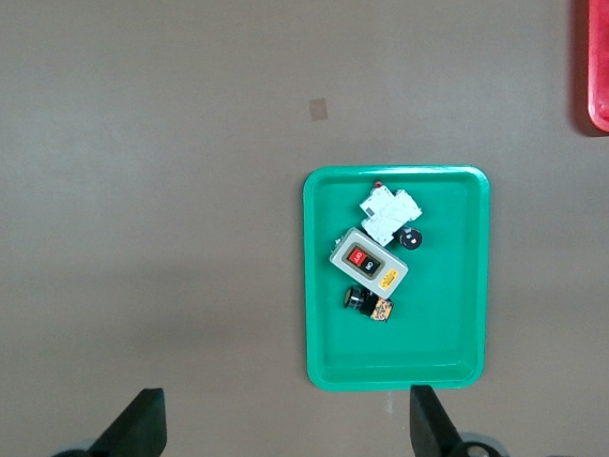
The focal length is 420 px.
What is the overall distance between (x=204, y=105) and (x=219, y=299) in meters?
0.284

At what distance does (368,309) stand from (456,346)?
157 mm

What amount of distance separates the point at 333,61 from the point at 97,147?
360 mm

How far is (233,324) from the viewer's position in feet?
2.074

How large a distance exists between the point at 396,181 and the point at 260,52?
0.264 meters

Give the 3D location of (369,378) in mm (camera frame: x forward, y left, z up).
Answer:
(617, -99, -226)

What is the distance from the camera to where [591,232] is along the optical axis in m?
0.606

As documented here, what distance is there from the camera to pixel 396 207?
575mm

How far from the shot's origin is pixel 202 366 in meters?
0.641

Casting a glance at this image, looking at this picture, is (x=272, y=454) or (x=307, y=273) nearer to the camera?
(x=307, y=273)

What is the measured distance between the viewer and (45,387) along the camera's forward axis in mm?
650

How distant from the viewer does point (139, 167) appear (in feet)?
2.002

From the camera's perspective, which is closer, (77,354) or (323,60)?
(323,60)

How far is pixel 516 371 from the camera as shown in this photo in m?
0.631

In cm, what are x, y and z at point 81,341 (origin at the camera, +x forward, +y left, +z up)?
(64.1, 34.3, -17.5)

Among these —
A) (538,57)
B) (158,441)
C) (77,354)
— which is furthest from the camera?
(77,354)

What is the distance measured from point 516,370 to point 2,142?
84.3 cm

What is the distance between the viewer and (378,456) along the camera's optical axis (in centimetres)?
65.1

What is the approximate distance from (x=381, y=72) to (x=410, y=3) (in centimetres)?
10.0

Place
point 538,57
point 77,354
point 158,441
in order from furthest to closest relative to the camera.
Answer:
point 77,354 > point 538,57 > point 158,441

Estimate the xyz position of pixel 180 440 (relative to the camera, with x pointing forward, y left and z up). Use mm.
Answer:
(655, 198, -338)

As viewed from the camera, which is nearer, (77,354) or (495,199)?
(495,199)

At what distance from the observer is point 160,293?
629 millimetres
